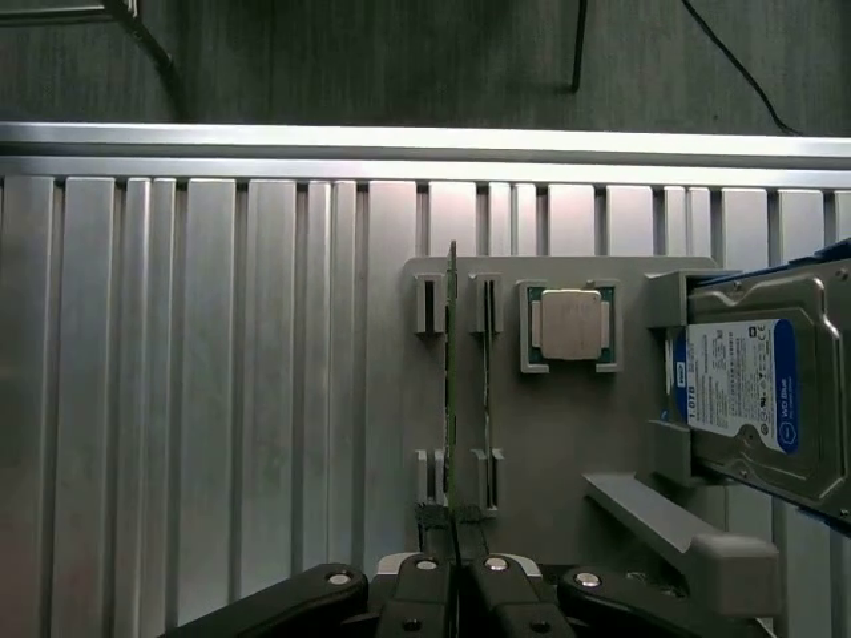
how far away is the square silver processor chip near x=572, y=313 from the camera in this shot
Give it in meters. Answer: Approx. 0.325 meters
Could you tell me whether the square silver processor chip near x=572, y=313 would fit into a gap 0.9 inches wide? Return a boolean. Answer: False
